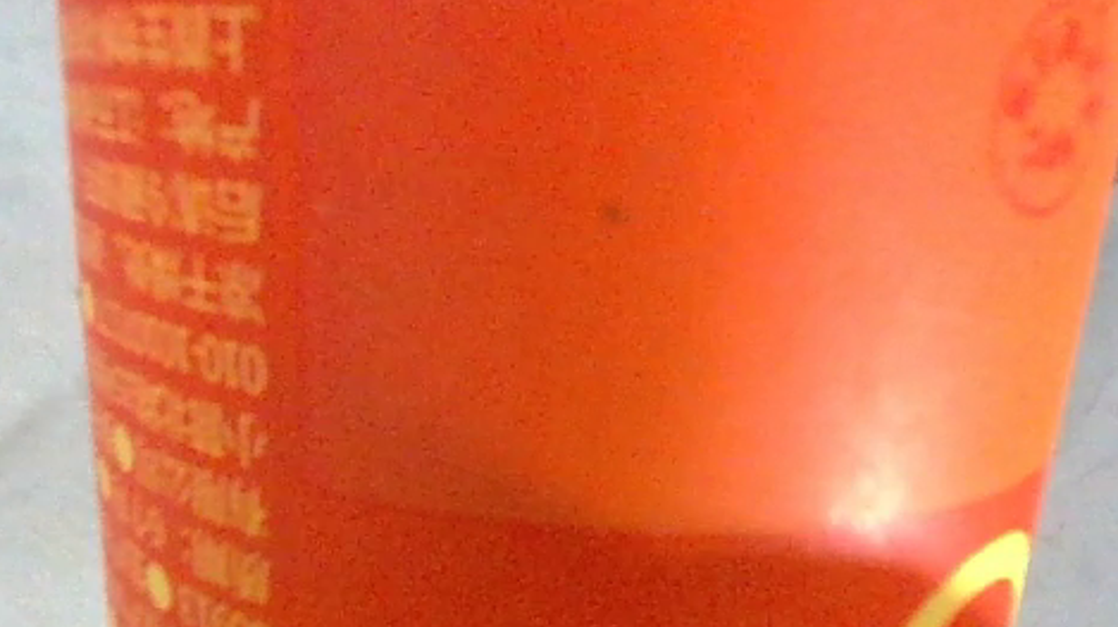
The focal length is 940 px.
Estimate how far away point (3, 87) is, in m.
0.369
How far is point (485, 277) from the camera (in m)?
0.047
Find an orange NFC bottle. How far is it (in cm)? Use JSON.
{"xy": [589, 196], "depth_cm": 4.5}
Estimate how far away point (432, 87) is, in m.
0.046
